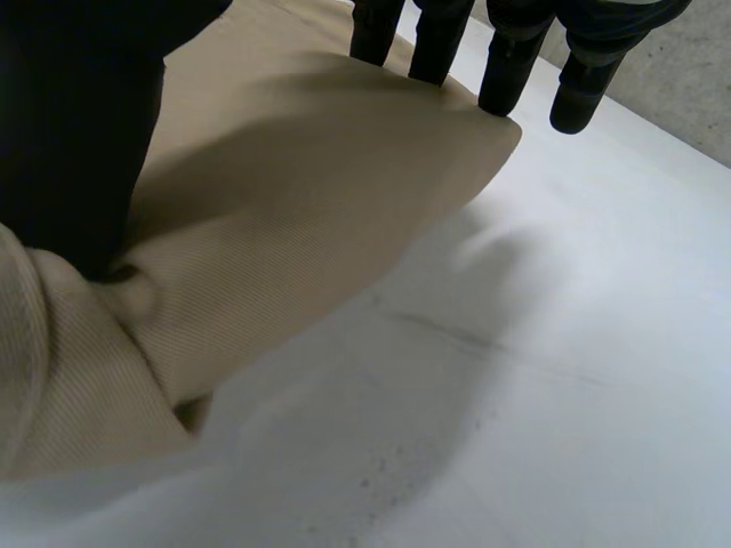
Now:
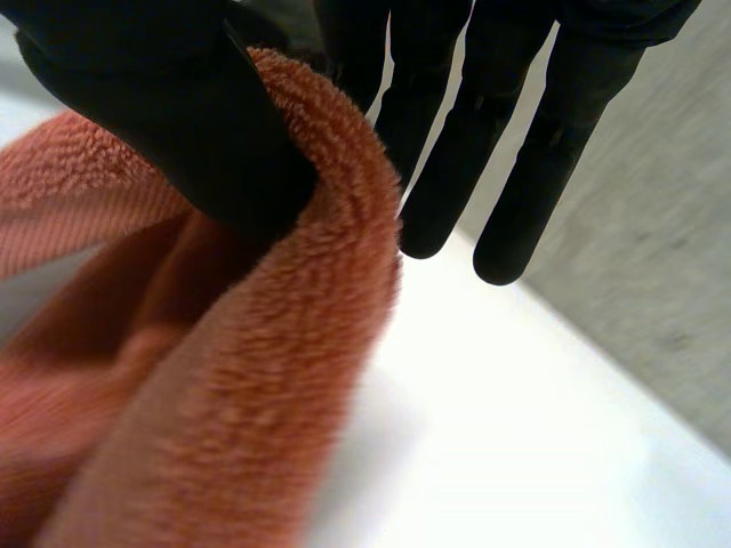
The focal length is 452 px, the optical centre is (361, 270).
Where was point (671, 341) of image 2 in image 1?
out of view
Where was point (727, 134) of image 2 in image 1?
out of view
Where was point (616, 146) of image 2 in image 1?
out of view
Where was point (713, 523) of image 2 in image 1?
out of view
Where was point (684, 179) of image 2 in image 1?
out of view
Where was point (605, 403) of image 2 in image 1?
[640, 155]
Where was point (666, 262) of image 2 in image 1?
out of view
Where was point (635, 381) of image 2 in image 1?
[697, 150]
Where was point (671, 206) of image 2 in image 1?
out of view
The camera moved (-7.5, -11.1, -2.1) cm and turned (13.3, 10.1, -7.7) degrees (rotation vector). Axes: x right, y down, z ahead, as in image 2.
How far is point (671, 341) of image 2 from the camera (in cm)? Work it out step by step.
In image 1: out of view, so can't triangulate
Depth by eye ≈ 56.4 cm
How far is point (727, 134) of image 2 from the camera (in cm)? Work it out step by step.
In image 1: out of view, so can't triangulate
Depth by eye ≈ 52.4 cm
